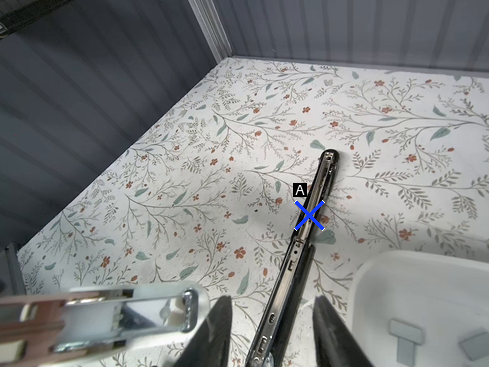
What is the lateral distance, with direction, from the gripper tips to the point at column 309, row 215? 5.1 cm to the right.
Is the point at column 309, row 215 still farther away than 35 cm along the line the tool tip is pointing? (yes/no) No.
